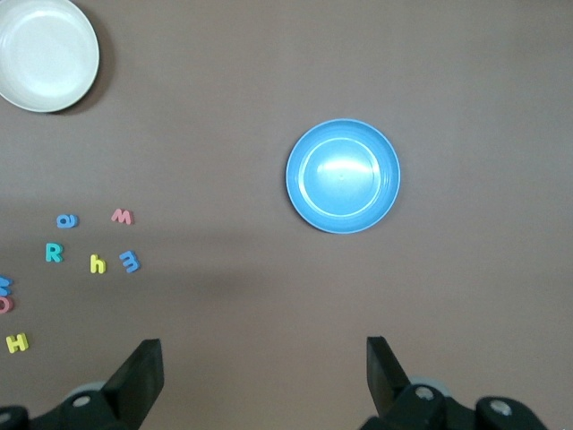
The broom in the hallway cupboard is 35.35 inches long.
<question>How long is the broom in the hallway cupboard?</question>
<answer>The broom is 35.35 inches long.</answer>
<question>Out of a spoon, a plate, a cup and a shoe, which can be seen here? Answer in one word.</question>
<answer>Plate</answer>
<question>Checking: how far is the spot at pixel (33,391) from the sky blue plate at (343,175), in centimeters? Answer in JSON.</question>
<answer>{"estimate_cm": 71.3}</answer>
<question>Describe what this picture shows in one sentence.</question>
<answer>Two dishes, one blue and one white, lie on a plain brownish-grey surface with some small colourful letters, and black gripper parts show at the bottom edge.</answer>
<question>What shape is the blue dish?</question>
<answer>The blue dish is round.</answer>
